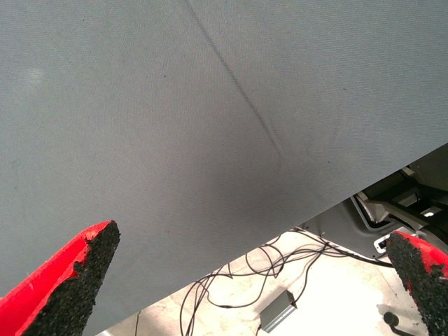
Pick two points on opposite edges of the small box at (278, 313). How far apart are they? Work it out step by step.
Actual size ≈ 9.7 cm
Endpoints: (270, 304), (284, 319)
Size in pixels = √((284 - 270)² + (319 - 304)²) = 21 px
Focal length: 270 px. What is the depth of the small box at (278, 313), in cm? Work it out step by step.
Depth = focal length · actual size / size in pixels = 270 · 9.7 / 21 = 124.7 cm
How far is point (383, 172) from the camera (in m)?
0.242
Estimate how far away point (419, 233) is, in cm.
50.8
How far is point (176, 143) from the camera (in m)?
0.229
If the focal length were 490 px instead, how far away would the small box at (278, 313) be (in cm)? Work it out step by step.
Depth = focal length · actual size / size in pixels = 490 · 9.7 / 21 = 226.3 cm
